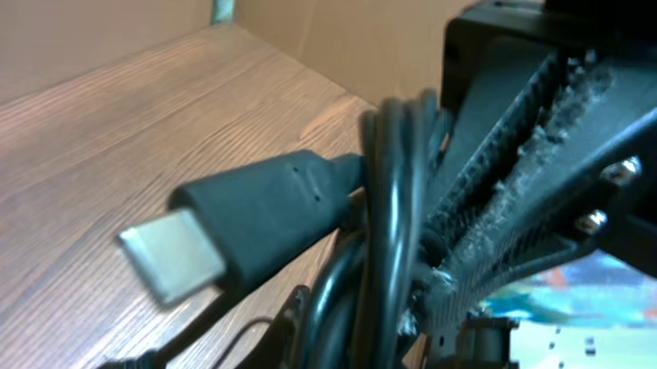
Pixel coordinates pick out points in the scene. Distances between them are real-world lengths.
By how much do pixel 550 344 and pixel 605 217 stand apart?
287mm

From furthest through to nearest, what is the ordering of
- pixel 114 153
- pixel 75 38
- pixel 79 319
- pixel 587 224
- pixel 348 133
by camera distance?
pixel 348 133
pixel 75 38
pixel 114 153
pixel 79 319
pixel 587 224

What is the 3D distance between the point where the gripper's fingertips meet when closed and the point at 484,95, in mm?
75

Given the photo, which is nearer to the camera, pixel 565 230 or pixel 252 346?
pixel 565 230

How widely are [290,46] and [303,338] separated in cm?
89.8

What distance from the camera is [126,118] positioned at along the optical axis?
0.576 metres

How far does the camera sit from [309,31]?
32.07 inches

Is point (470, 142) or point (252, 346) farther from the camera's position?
point (252, 346)

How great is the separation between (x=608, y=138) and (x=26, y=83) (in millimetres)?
728

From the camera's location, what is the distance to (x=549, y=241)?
0.344ft

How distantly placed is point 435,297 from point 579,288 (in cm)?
109.6

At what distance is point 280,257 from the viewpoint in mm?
65

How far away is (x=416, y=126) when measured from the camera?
0.066 meters

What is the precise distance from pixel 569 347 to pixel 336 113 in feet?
2.032

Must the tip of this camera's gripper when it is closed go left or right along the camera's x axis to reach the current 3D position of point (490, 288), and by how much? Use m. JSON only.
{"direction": "right", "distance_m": 0.043}

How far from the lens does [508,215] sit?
0.077m

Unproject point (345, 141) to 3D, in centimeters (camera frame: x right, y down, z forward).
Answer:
(3.5, -9.4, 73.5)

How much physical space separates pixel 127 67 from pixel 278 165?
73.6 cm

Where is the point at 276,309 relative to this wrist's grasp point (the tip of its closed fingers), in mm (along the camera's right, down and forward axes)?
(-72, 138, 365)

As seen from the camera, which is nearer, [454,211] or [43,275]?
[454,211]

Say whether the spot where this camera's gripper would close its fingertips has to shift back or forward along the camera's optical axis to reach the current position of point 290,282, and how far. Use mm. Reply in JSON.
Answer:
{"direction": "forward", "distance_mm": 394}

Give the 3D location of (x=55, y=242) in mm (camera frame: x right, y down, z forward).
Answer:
(-346, 73, 417)

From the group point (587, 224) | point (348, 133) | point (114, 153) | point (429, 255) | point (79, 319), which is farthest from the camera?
point (348, 133)

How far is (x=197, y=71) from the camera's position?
28.20 inches

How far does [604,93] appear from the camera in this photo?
8.0 centimetres

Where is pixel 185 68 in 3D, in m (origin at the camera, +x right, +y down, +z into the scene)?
(-0.309, -0.250, 0.711)

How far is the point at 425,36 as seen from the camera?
70.8 centimetres
